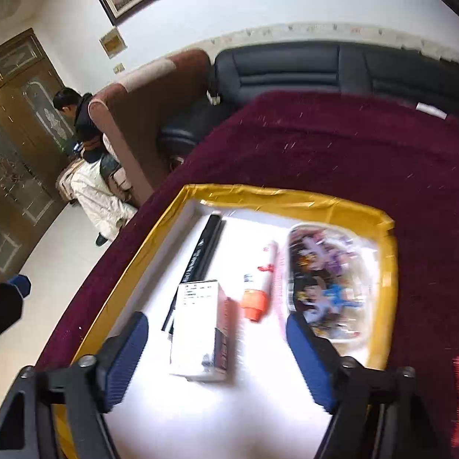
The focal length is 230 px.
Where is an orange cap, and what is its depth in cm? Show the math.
Position in the image: (255, 304)
Opposite edges: (249, 318), (258, 290)
Span in pixels = sqrt((258 - 249)^2 + (318 - 290)^2) = 29 px
True span: about 2.4 cm
Distance from the camera = focal length * true span / span in pixels = 230 * 2.4 / 29 = 19.0 cm
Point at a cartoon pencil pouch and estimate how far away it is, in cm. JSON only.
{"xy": [327, 280], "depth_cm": 15.1}
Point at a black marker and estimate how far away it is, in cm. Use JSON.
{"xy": [199, 255], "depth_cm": 22.5}
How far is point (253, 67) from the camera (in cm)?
101.8
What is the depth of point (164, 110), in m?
1.140
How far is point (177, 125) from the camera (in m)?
1.120
